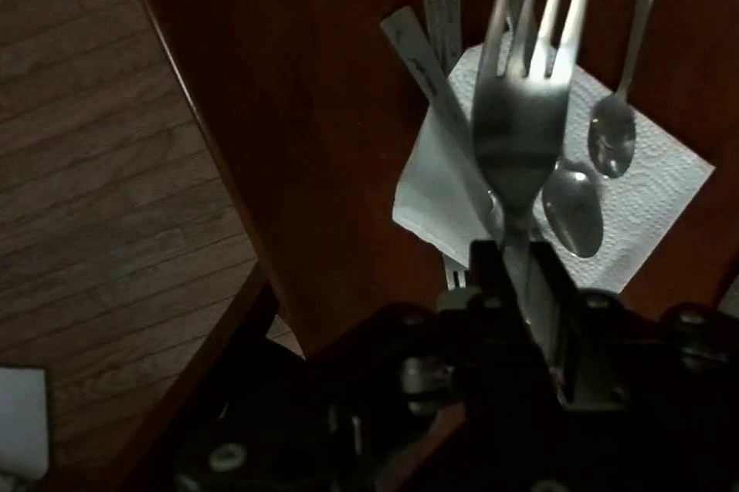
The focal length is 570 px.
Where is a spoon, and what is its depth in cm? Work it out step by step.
Pixel: (571, 200)
Endpoints: (545, 214), (598, 203)
Apparent size = sqrt((598 - 545)^2 + (214 - 203)^2) = 54 px
Physical size: about 3.1 cm
Depth = focal length * physical size / apparent size = 570 * 3.1 / 54 = 32.7 cm
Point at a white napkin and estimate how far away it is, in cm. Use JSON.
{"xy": [645, 197], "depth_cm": 34.4}
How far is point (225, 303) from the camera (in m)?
1.191
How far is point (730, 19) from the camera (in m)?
0.324
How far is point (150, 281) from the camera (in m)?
1.169
